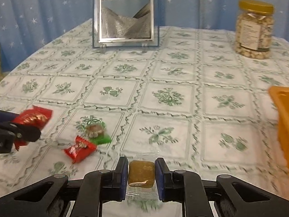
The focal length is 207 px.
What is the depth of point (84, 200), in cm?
7.0
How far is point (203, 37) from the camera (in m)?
0.571
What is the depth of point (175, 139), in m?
0.265
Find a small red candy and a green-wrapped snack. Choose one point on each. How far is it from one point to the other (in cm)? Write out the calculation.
Small red candy: pixel (80, 148), depth ≈ 24.2 cm
Green-wrapped snack: pixel (97, 133), depth ≈ 26.5 cm
Gap across the image ≈ 2.3 cm
Depth gap = 26.5 - 24.2 = 2.3 cm
Straight-line distance = sqrt(gap across the image^2 + depth gap^2) = sqrt(2.3^2 + 2.3^2) = 3.3 cm
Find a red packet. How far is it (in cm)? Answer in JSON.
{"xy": [33, 117], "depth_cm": 21.2}
